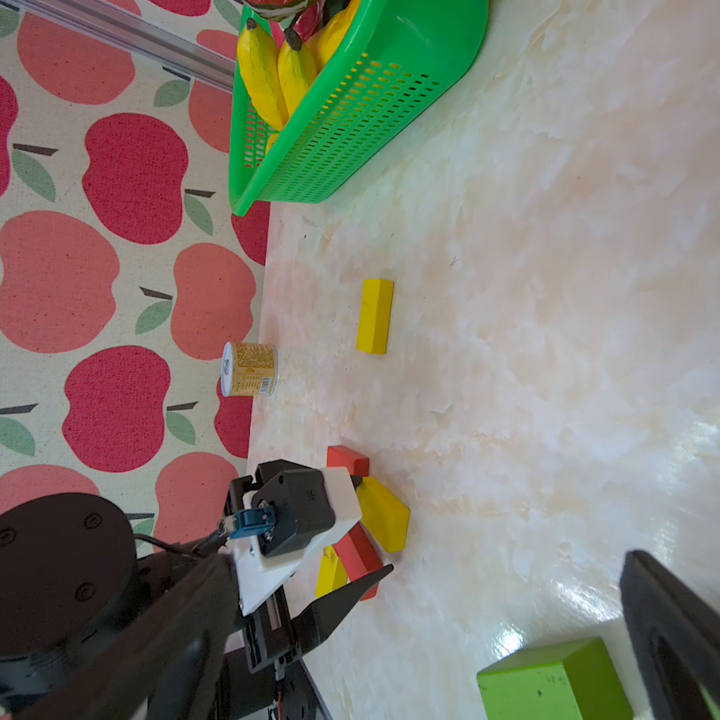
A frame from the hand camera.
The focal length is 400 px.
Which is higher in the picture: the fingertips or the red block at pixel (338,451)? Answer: The red block at pixel (338,451)
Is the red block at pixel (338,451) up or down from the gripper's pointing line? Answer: Down
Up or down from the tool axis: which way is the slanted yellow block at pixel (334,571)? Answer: Down
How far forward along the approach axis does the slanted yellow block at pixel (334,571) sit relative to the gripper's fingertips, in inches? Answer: 7.4 in
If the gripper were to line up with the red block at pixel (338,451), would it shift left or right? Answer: Left
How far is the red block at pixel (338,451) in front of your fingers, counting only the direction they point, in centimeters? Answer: 24.6 cm
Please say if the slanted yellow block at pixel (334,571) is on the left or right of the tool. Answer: Left
